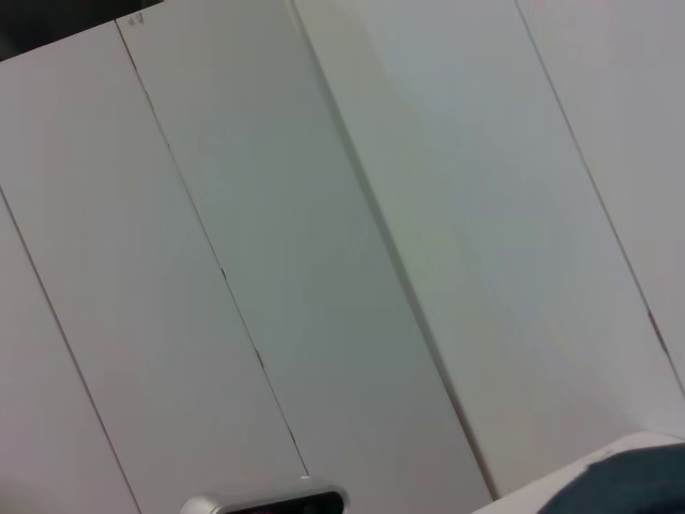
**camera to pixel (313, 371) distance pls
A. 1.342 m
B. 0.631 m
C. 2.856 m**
A

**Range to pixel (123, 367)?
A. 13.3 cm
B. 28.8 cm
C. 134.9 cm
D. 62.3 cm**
C

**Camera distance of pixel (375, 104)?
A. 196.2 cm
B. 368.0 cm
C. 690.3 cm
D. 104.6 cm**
D

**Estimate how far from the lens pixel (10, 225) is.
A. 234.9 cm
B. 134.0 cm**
B

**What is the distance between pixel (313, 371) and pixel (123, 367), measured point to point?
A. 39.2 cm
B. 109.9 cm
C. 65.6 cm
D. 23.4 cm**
A

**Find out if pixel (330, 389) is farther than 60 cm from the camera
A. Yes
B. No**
A

